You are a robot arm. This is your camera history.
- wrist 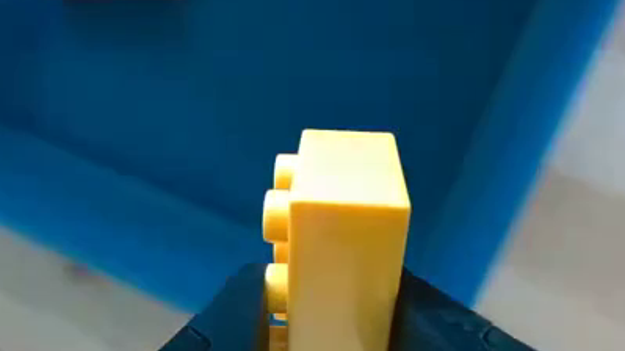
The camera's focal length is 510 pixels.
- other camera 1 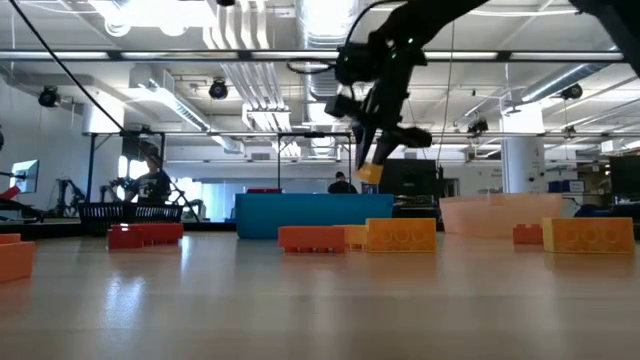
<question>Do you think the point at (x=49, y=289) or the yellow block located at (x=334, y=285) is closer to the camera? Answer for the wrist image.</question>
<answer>The yellow block located at (x=334, y=285)</answer>
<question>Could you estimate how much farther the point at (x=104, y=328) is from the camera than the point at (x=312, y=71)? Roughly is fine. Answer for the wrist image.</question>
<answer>4 centimetres</answer>
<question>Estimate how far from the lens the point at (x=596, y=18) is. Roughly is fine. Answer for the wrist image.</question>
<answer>14 centimetres</answer>
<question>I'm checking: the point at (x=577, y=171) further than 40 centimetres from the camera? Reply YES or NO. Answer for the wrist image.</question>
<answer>NO</answer>
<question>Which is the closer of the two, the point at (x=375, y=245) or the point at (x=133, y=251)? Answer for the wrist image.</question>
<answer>The point at (x=375, y=245)</answer>
